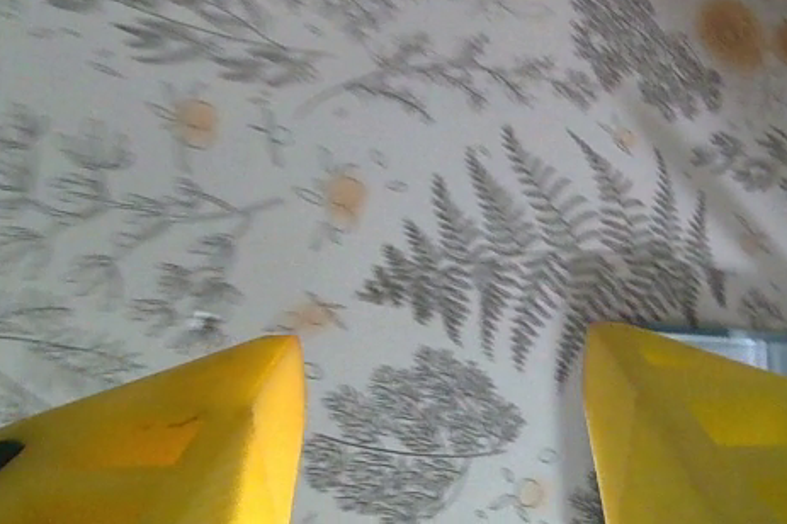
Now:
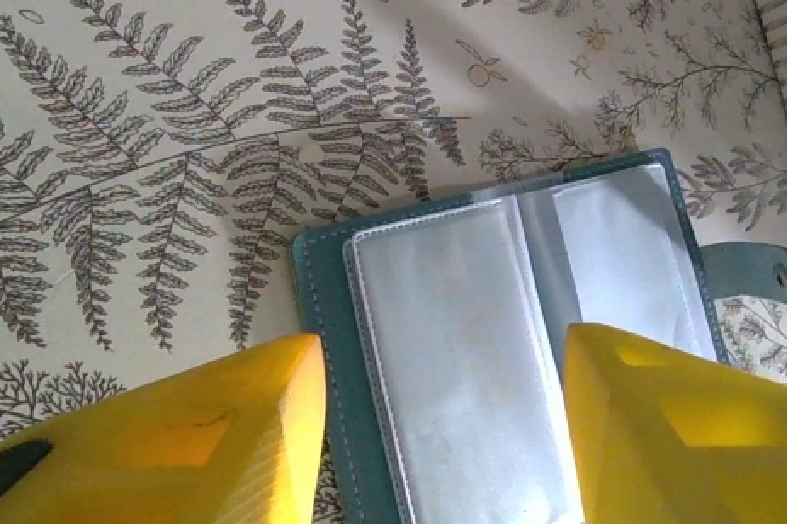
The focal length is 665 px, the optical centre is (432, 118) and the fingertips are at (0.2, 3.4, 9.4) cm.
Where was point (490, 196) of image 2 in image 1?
[743, 336]
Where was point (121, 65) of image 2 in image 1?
[523, 188]
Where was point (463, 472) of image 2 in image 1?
out of view
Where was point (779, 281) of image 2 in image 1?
out of view
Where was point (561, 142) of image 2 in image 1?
out of view
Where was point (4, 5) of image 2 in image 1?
[471, 141]
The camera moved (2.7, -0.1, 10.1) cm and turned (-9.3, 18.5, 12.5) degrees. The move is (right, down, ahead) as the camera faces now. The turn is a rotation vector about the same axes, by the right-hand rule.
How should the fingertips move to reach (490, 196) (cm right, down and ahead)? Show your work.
Same point in image 1: (743, 336)
Lens distortion: small, but the shift is too small to rely on once the turn is undone
Depth ≈ 20.0 cm
Right of the camera = (x − centre x) × depth / focal length = (490 − 432) × 20.0 / 665 = 1.7 cm
Down from the camera = (y − centre y) × depth / focal length = (196 − 118) × 20.0 / 665 = 2.3 cm
Offset = (right, down, depth) − fingertips = (1.7, 2.3, 20.0) − (0.2, 3.4, 9.4) = (1.5, -1.1, 10.6) cm
If I closed now, would that point be between the fingertips? no
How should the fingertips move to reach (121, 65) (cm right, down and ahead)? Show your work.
Same point in image 1: (523, 188)
Lens distortion: small
Without the rotation = (523, 188) rotated by (9.3, -18.5, -12.5) degrees = (309, 82)
Shift in x = 309 − 121 = 188 px
Pixels from centre = 309 − 432 = -123 px
Depth = (focal length × move right − pixels from centre × move ahead) / shift = (665 × 2.7 − (-123) × 10.1) / 188 = (1795.5 − (-1242.3)) / 188 = 3037.8 / 188 = 16.2 cm
Right of the camera = (x − centre x) × depth / focal length = (121 − 432) × 16.2 / 665 = -7.6 cm
Down from the camera = (y − centre y) × depth / focal length = (65 − 118) × 16.2 / 665 = -1.3 cm
Offset = (right, down, depth) − fingertips = (-7.6, -1.3, 16.2) − (0.2, 3.4, 9.4) = (-7.8, -4.7, 6.8) cm
If I closed now, would that point be between the fingertips? no
